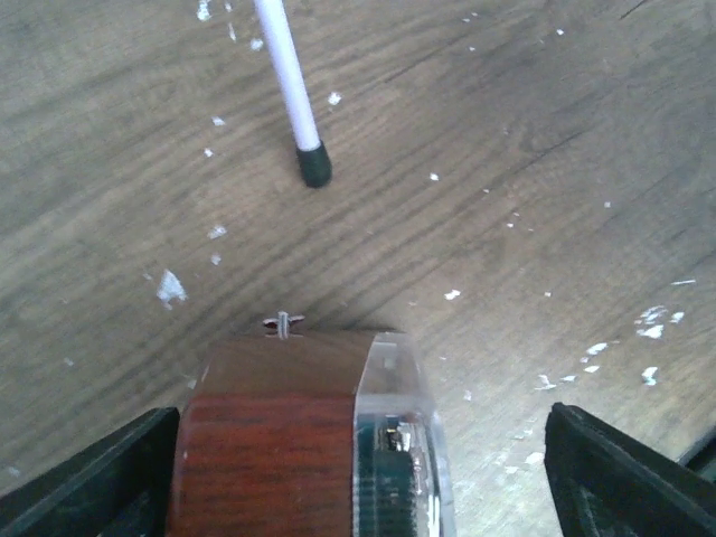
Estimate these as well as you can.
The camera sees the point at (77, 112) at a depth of 27.7 centimetres.
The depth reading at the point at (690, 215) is 29.5 centimetres.
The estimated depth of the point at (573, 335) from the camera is 27.0 centimetres.
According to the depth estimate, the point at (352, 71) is 29.9 centimetres from the camera.
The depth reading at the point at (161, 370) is 24.6 centimetres.
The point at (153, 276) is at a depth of 25.8 centimetres.
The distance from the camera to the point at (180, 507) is 7.6 centimetres.
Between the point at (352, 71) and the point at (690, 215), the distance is 25.1 centimetres.
